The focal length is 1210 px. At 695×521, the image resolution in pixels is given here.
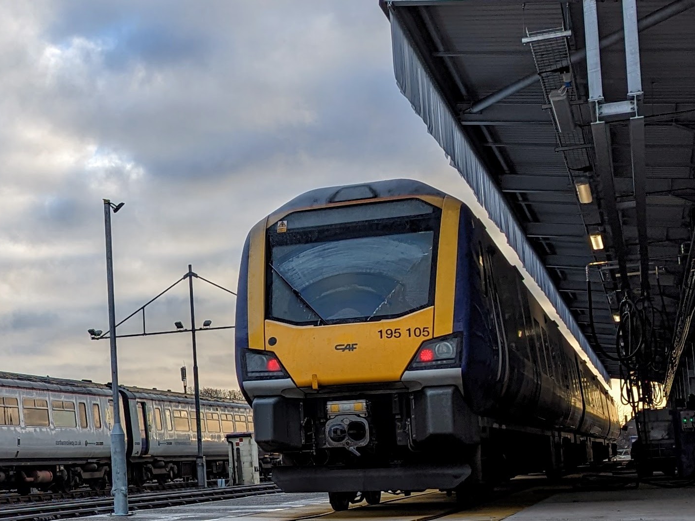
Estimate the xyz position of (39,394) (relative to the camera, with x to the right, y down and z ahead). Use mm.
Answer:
(-6182, 2691, 24363)

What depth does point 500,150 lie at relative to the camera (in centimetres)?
1546

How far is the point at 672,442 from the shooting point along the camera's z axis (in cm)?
2239

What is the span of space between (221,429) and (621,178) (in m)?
21.0

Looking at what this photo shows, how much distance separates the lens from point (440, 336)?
415 inches

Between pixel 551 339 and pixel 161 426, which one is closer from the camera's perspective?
pixel 551 339

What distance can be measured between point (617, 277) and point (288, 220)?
11.4 meters

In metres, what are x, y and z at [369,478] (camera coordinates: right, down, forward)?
(0.20, 1.93, 10.77)

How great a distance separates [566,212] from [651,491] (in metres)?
5.08

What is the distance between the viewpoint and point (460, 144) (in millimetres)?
14010

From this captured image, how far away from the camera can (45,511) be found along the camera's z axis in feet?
55.8

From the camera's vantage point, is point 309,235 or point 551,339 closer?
point 309,235

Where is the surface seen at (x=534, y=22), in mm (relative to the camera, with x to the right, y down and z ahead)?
(1660, -2114, 10777)

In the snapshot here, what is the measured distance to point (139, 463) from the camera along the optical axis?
29287 millimetres

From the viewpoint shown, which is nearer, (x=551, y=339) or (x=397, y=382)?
(x=397, y=382)

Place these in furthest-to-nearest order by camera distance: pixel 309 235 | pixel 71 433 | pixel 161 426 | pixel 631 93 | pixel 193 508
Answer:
pixel 161 426 → pixel 71 433 → pixel 193 508 → pixel 309 235 → pixel 631 93

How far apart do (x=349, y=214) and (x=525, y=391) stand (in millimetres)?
3443

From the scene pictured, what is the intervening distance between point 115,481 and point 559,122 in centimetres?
722

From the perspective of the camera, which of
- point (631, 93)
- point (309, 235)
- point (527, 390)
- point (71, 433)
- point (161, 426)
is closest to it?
point (631, 93)

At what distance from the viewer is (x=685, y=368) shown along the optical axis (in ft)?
92.4

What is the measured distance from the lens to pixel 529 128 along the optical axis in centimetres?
1429

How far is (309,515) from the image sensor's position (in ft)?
39.2

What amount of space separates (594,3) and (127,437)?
67.3ft
